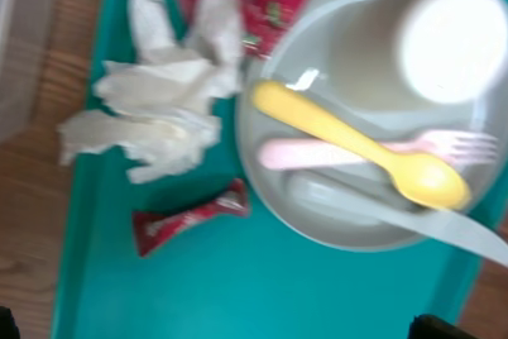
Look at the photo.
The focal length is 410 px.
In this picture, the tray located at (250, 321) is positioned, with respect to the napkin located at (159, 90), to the right.
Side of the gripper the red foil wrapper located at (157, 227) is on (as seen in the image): left
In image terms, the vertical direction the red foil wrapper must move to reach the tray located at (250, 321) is down.
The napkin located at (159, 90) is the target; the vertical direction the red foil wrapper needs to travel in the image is up.
